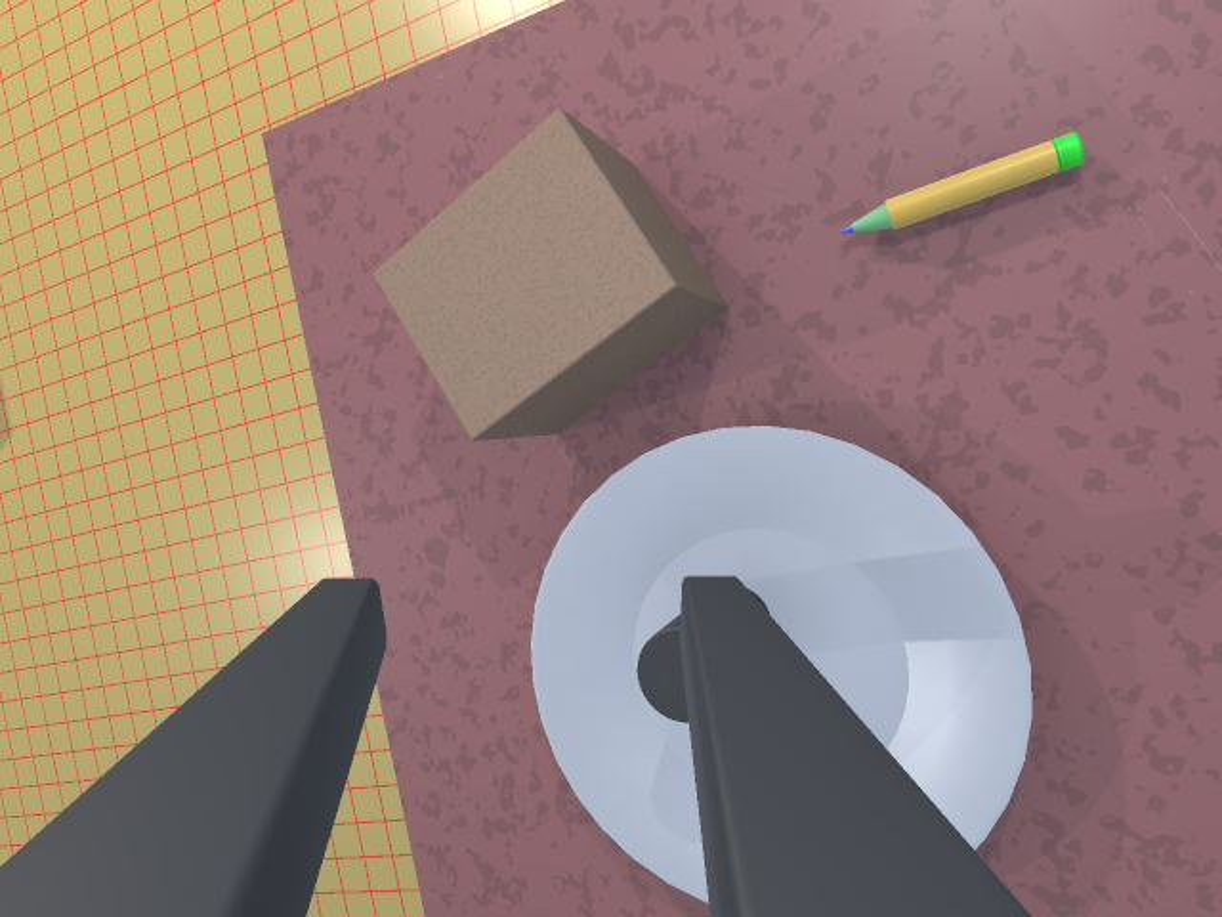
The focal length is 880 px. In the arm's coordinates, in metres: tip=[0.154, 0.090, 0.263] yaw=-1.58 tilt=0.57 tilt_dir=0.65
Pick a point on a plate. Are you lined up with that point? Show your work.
Plate: at (823, 581)
Going straight down, the gripper lands at: (816, 468)
Error right in the image ≈ 0.002 m
Error up in the image ≈ -0.053 m
Image right, in the arm's axes = (cos(yaw), sin(yaw)) = (cos(-1.58), sin(-1.58)) = (-0.009, -1.000)
Image up, in the arm's axes = (-sin(yaw), cos(yaw)) = (1.000, -0.009)
Move = error right × image right + error up × image up = 0.002 × (-0.009, -1.000) + (-0.053) × (1.000, -0.009) = (-0.053, -0.002) m
Goal = tip + move = (0.154, 0.090) + (-0.053, -0.002) = (0.101, 0.088) m
Distance to move = √((-0.053)² + (-0.002)²) = 0.053 m
Lined up (within 0.02 m)? 0.053 ≥ 0.02, so no
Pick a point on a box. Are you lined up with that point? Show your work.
Box: at (547, 285)
Going straight down, the gripper lands at: (816, 468)
Error right in the image ≈ -0.097 m
Error up in the image ≈ 0.076 m
Image right, in the arm's axes = (cos(yaw), sin(yaw)) = (cos(-1.58), sin(-1.58)) = (-0.009, -1.000)
Image up, in the arm's axes = (-sin(yaw), cos(yaw)) = (1.000, -0.009)
Move = error right × image right + error up × image up = -0.097 × (-0.009, -1.000) + 0.076 × (1.000, -0.009) = (0.077, 0.096) m
Goal = tip + move = (0.154, 0.090) + (0.077, 0.096) = (0.231, 0.186) m
Distance to move = √(0.077² + 0.096²) = 0.123 m
Lined up (within 0.02 m)? 0.123 ≥ 0.02, so no
